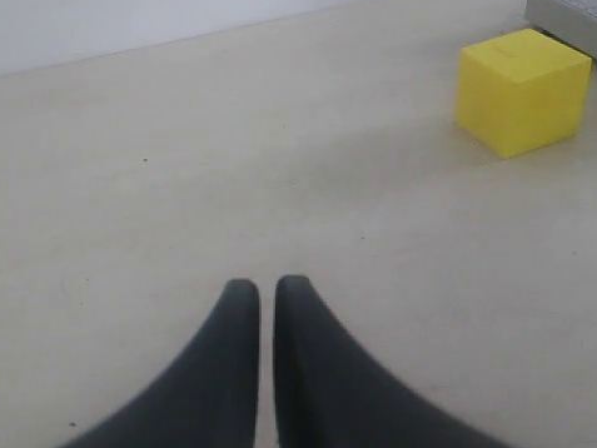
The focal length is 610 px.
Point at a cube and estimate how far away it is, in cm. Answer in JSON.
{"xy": [523, 83], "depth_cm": 39.7}
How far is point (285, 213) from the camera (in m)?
0.409
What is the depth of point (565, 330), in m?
0.310
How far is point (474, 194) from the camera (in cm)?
40.2
